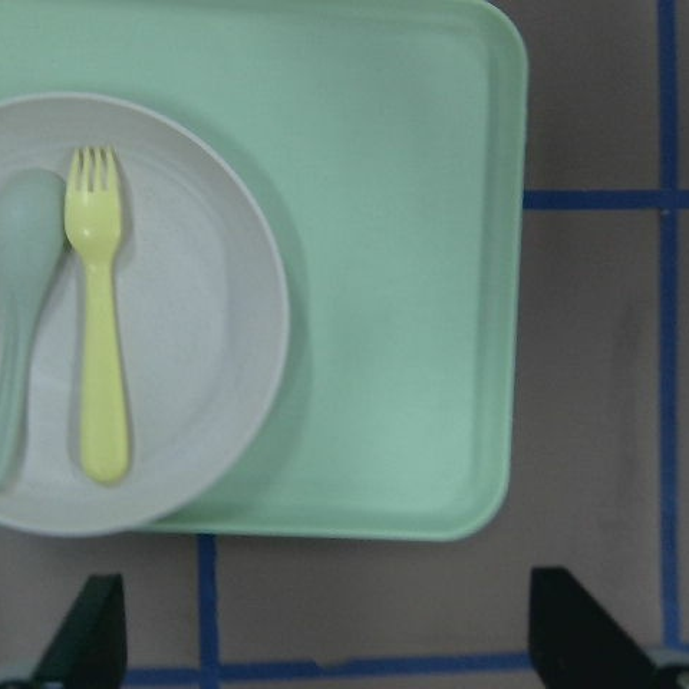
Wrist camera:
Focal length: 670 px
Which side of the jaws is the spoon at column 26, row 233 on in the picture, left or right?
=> left
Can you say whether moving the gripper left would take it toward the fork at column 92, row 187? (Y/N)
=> Y
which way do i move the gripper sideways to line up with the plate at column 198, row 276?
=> left
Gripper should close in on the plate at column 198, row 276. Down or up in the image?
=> up
